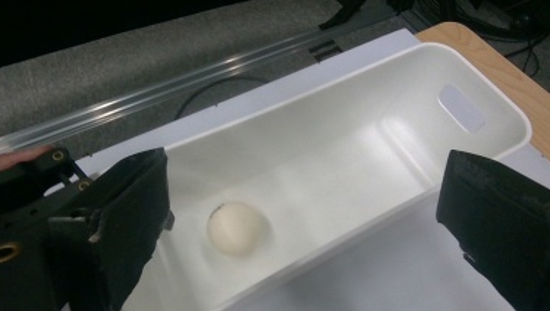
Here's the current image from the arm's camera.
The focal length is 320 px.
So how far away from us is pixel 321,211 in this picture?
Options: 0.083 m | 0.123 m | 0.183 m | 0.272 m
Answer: 0.272 m
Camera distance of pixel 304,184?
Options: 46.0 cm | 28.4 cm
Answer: 28.4 cm
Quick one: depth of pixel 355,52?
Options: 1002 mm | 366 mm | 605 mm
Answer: 366 mm
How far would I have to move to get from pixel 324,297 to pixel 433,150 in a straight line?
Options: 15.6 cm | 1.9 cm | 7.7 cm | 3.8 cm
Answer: 15.6 cm
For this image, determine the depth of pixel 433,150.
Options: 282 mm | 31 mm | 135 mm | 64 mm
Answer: 282 mm
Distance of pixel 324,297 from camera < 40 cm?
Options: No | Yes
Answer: Yes
